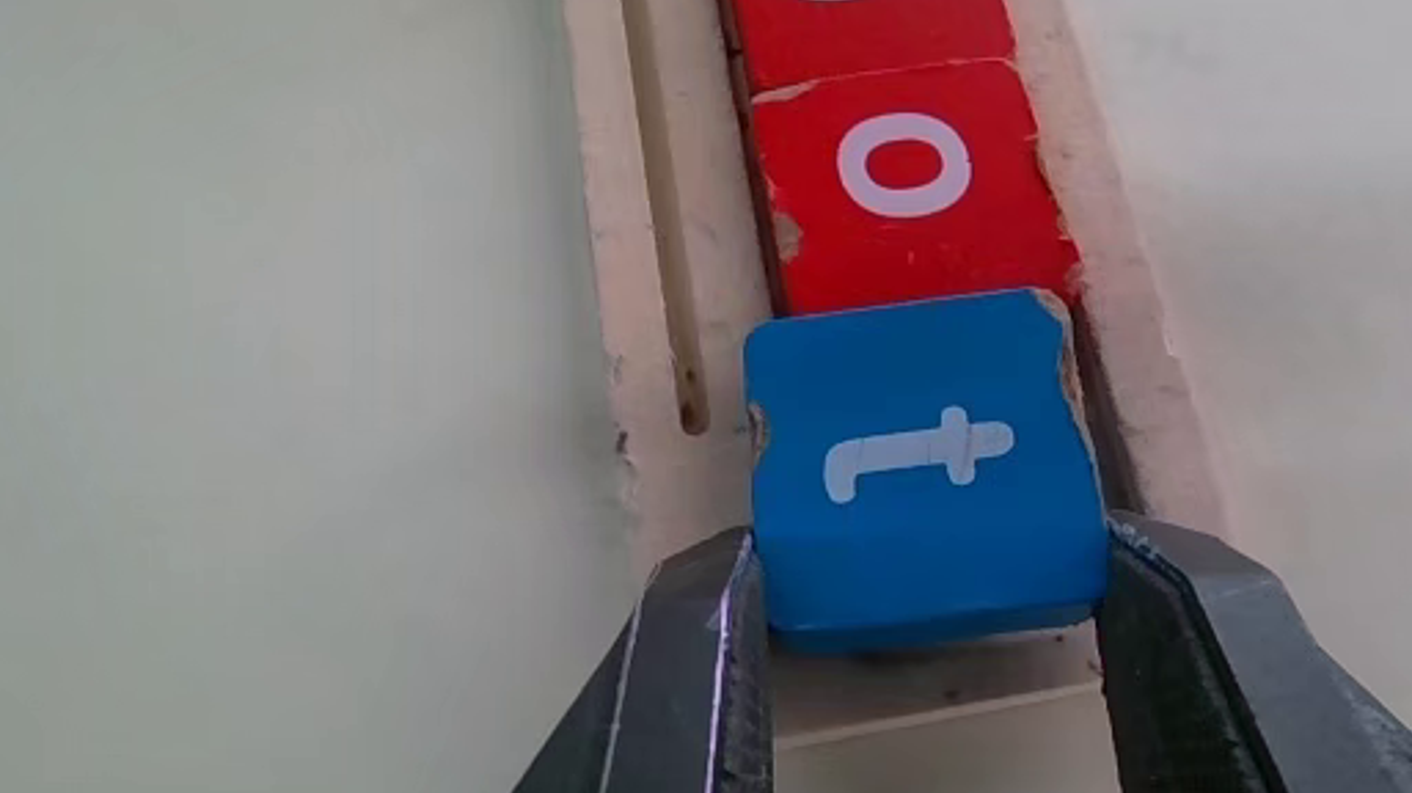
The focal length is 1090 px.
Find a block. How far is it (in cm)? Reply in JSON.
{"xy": [926, 483], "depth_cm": 9.5}
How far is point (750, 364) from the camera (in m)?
0.100
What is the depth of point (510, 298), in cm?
11.9
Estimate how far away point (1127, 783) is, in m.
0.085
